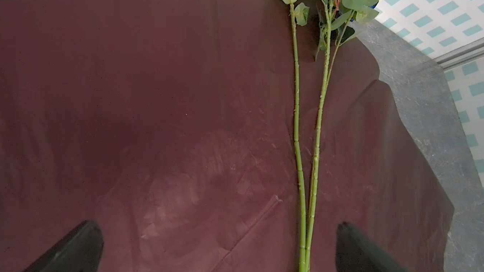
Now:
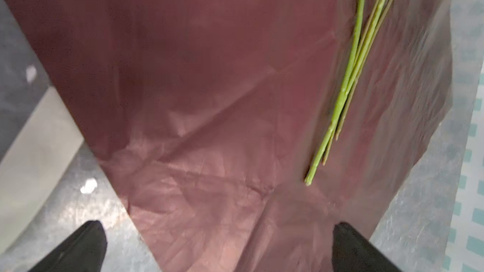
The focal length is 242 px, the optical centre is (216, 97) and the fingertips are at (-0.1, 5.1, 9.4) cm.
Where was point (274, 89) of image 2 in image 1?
[229, 270]
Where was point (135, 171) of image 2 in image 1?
out of view
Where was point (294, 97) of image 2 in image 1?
[252, 271]
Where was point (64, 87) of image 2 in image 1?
out of view
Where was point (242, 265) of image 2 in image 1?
out of view
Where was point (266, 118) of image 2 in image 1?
out of view
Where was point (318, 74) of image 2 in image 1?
[272, 239]
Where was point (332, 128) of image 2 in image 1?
out of view
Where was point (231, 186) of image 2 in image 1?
out of view
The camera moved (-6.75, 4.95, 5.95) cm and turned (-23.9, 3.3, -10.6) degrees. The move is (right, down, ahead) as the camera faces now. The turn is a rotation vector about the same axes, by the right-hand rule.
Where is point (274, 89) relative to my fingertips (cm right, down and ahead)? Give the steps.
In image 1: (229, 270)
Lens distortion: small
Without the rotation = (229, 270) rotated by (23.9, -3.3, 10.6) degrees = (196, 146)
Disparity in x = 196 − 274 = -78 px
Pixels from centre = 196 − 216 = -20 px
Depth = (focal length × move right − pixels from centre × move ahead) / disparity = (242 × (-6.75) − (-20) × 5.95) / (-78) = (-1633.5 − (-119)) / (-78) = -1514.5 / (-78) = 19.4 cm
Right of the camera = (x − centre x) × depth / focal length = (274 − 216) × 19.4 / 242 = 4.6 cm
Down from the camera = (y − centre y) × depth / focal length = (89 − 97) × 19.4 / 242 = -0.6 cm
Offset = (right, down, depth) − fingertips = (4.6, -0.6, 19.4) − (-0.1, 5.1, 9.4) = (4.7, -5.7, 10.0) cm
Is that point where the fingertips would close? no
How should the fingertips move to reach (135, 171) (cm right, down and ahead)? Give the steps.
In image 1: out of view, so can't triangulate
Depth by eye ≈ 14.1 cm
Right of the camera ≈ -4.7 cm
Down from the camera ≈ 4.0 cm
Offset = (right, down, depth) − fingertips = (-4.7, 4.0, 14.1) − (-0.1, 5.1, 9.4) = (-4.6, -1.1, 4.7) cm
Is that point where the fingertips would close? no
